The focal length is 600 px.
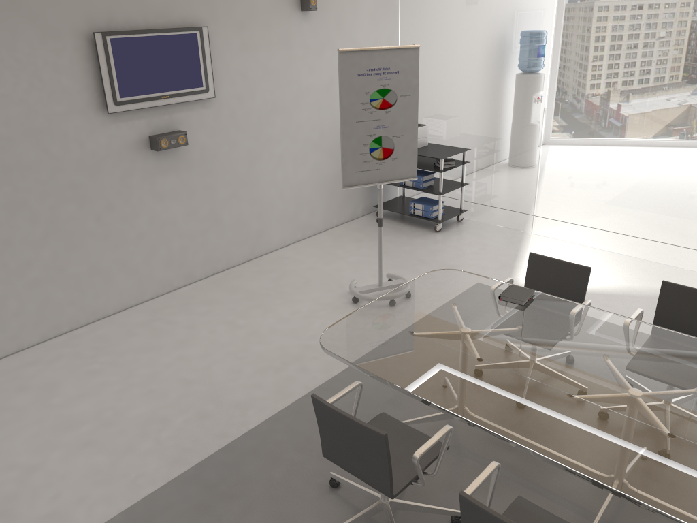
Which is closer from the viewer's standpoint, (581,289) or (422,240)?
(581,289)

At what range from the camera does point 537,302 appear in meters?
3.60

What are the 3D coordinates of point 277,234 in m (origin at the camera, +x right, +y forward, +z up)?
(-0.75, 6.39, 0.28)

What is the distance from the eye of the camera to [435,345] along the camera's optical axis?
10.4 ft

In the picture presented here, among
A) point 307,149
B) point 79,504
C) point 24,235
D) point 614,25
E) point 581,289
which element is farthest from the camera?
point 307,149

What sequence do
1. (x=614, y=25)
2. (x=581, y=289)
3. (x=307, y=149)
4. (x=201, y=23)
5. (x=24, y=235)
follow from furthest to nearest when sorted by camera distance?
1. (x=307, y=149)
2. (x=614, y=25)
3. (x=201, y=23)
4. (x=24, y=235)
5. (x=581, y=289)

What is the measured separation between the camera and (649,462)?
2.35 m

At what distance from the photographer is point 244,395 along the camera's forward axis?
13.2 ft

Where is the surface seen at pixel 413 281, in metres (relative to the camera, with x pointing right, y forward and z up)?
(0.42, 3.92, -0.13)

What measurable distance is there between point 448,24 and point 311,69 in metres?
1.65

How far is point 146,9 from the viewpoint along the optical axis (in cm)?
472

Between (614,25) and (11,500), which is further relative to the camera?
(614,25)

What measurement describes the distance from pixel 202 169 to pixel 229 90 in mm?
766

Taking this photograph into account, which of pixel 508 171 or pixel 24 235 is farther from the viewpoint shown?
pixel 508 171

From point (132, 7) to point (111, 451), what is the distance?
327 centimetres

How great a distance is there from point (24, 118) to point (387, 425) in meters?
3.32

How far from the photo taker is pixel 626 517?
9.88ft

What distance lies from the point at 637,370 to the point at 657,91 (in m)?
3.50

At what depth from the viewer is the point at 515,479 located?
3.26 metres

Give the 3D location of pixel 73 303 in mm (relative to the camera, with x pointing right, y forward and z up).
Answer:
(-2220, 4879, -338)

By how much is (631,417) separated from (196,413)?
2559 mm

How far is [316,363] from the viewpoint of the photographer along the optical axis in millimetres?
4381

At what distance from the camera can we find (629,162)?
5.76 m
